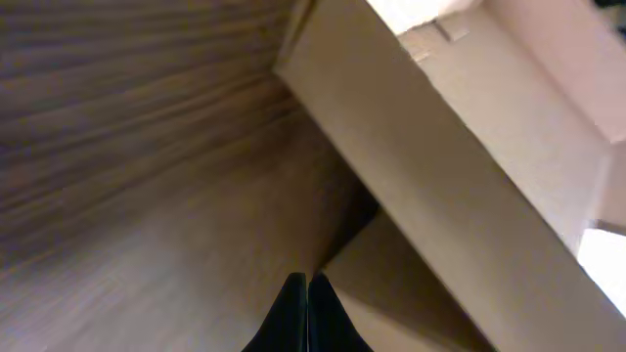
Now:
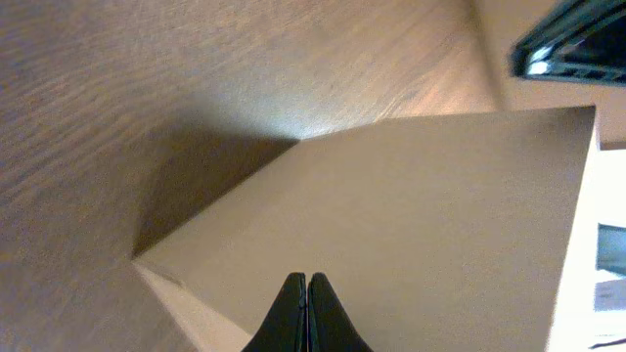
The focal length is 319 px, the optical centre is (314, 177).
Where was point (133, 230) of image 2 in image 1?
[339, 211]
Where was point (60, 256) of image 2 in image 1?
[276, 228]
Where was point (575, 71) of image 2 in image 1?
moved
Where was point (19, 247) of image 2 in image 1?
[247, 204]
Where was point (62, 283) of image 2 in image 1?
[266, 266]
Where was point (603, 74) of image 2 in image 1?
moved
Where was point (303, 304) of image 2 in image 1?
on the gripper
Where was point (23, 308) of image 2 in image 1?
[225, 294]
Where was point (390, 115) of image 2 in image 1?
[504, 146]
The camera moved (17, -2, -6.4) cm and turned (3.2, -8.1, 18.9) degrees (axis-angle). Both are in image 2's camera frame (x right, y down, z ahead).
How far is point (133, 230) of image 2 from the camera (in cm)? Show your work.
In image 1: (339, 211)
Lens distortion: small
Corrected for the turn = (339, 211) rotated by (-3.2, 8.1, -18.9) degrees = (398, 212)
Disparity in x = 398 − 133 = 265 px
Pixels from centre = 398 − 314 = 84 px
Depth = (focal length × move right − pixels from centre × move ahead) ÷ disparity = (319 × 17 − 84 × (-6.4)) ÷ 265 = (5423 − (-537.6)) ÷ 265 = 5960.6 ÷ 265 = 22.5 cm
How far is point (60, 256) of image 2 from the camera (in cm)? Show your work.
In image 1: (276, 228)
Lens distortion: small
Corrected for the turn = (276, 228) rotated by (-3.2, 8.1, -18.9) degrees = (342, 248)
Disparity in x = 342 − 60 = 282 px
Pixels from centre = 342 − 314 = 28 px
Depth = (focal length × move right − pixels from centre × move ahead) ÷ disparity = (319 × 17 − 28 × (-6.4)) ÷ 282 = (5423 − (-179.2)) ÷ 282 = 5602.2 ÷ 282 = 19.9 cm
